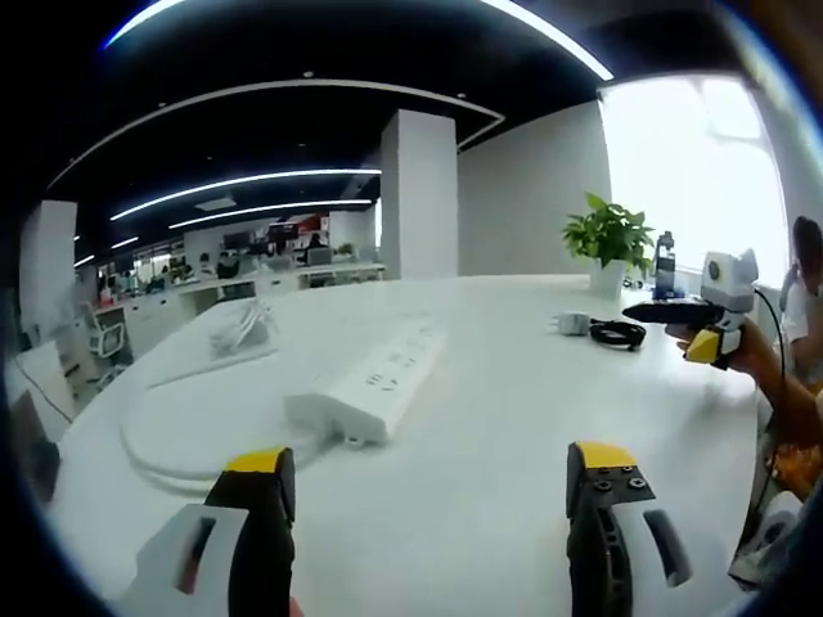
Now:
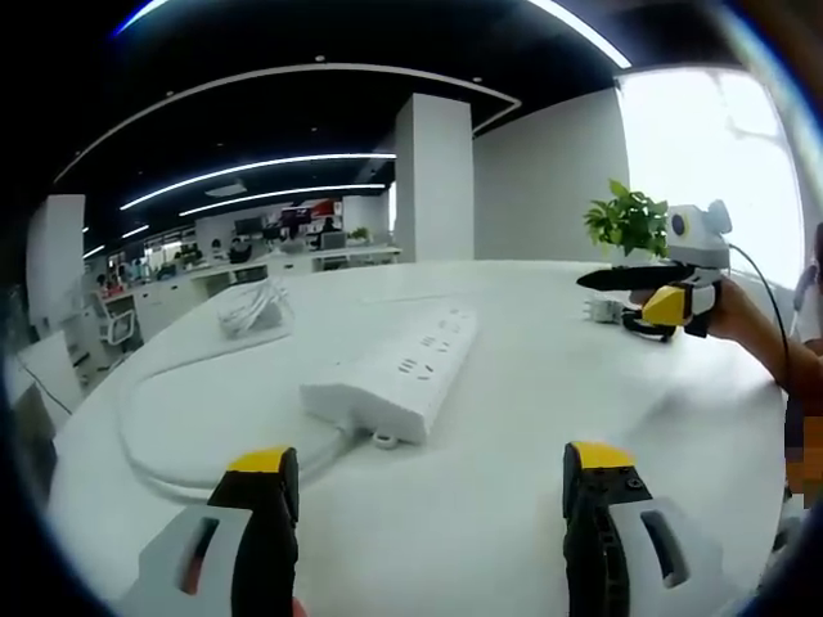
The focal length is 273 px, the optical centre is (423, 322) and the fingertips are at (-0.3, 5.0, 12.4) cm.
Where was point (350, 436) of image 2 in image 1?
[326, 439]
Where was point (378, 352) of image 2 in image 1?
[352, 367]
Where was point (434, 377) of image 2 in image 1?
[398, 388]
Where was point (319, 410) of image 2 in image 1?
[301, 418]
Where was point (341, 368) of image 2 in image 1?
[320, 381]
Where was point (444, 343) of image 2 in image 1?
[409, 359]
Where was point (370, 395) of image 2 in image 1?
[344, 404]
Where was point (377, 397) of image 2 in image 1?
[349, 406]
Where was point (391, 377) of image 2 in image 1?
[362, 389]
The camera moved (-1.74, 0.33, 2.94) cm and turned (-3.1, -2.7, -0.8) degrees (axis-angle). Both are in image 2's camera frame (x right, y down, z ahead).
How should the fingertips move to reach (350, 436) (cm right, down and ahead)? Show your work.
In image 1: (326, 439)
Lens distortion: too large to triangulate
Depth ≈ 15.5 cm
Right of the camera ≈ -4.6 cm
Down from the camera ≈ 7.1 cm
Offset = (right, down, depth) - fingertips = (-4.6, 7.1, 15.5) - (-0.3, 5.0, 12.4) = (-4.3, 2.1, 3.1) cm
Would closing now pinch that exact spot? no
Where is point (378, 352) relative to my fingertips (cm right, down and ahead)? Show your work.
In image 1: (352, 367)
Lens distortion: too large to triangulate
Depth ≈ 20.1 cm
Right of the camera = (x - centre x) · depth / focal length = (378 - 423) · 20.1 / 273 = -3.3 cm
Down from the camera = (y - centre y) · depth / focal length = (352 - 322) · 20.1 / 273 = 2.2 cm
Offset = (right, down, depth) - fingertips = (-3.3, 2.2, 20.1) - (-0.3, 5.0, 12.4) = (-3.0, -2.8, 7.7) cm
Would closing now pinch that exact spot? no
